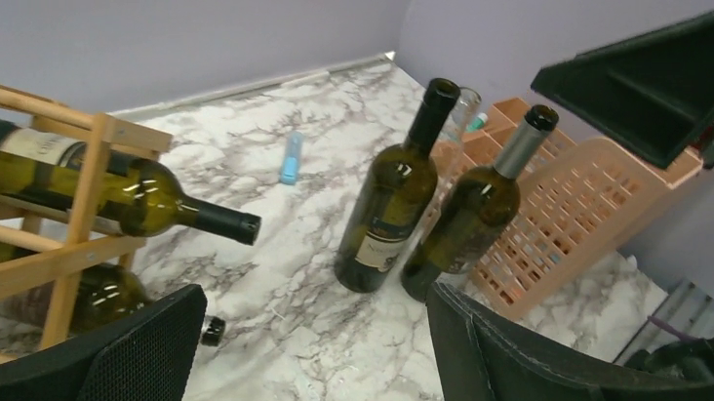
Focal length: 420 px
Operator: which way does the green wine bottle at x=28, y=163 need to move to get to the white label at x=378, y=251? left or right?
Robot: right
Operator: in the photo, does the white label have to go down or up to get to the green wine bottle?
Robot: up
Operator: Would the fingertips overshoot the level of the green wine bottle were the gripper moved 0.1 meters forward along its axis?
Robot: No.
